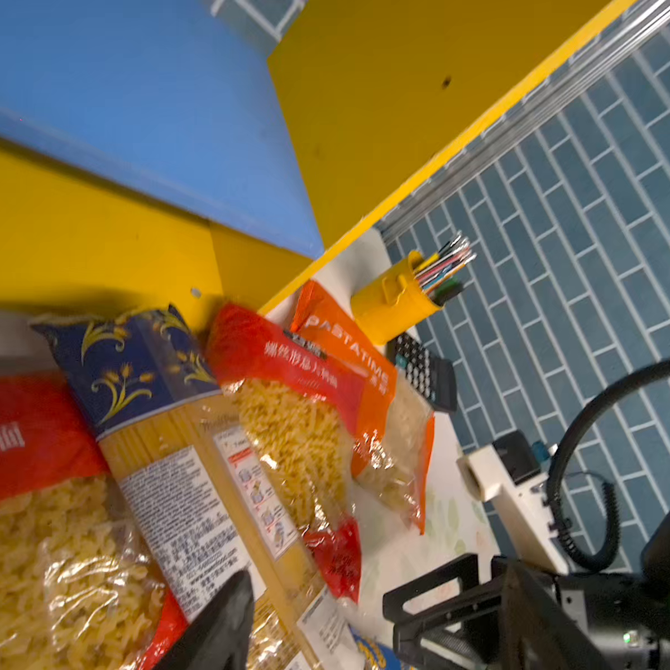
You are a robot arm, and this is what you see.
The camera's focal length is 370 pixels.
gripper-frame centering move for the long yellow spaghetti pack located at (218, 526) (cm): left 8.6; down 8.0
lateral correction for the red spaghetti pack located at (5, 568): left
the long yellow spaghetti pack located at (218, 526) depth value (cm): 20.9
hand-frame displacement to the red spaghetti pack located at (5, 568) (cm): left 15.3; down 5.2; forward 4.5
